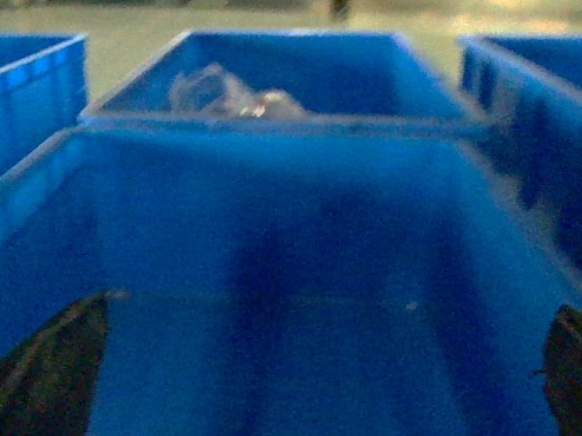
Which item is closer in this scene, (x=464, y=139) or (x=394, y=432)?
(x=394, y=432)

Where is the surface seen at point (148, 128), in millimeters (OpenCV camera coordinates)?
(-115, -73, 447)

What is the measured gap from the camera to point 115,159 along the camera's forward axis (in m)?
0.451

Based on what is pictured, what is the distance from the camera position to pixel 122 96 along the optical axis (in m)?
0.541

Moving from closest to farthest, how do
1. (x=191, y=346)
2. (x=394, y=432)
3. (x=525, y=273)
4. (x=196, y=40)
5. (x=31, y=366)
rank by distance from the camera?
(x=31, y=366)
(x=525, y=273)
(x=394, y=432)
(x=191, y=346)
(x=196, y=40)

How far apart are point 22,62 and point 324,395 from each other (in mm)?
555

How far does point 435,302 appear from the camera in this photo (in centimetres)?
45.0

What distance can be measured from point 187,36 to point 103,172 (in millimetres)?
447

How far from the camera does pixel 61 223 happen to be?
411mm

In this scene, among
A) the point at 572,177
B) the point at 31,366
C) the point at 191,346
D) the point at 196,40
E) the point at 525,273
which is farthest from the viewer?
the point at 196,40

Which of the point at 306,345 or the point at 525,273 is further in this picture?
the point at 306,345

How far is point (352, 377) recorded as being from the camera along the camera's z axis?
0.419 meters

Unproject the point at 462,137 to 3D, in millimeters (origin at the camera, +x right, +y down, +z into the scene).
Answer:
(138, -65, 453)

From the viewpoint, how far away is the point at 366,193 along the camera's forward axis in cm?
45.7

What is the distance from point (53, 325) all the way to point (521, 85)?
643mm

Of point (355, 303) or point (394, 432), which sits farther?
point (355, 303)

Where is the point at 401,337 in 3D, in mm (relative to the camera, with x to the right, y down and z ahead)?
(88, 96, 455)

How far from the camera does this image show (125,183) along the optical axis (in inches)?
18.11

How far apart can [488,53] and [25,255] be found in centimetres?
62.4

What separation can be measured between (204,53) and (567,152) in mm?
562

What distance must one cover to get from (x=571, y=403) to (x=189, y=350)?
0.377 metres

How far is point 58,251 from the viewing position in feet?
1.337

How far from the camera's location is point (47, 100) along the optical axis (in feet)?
2.480
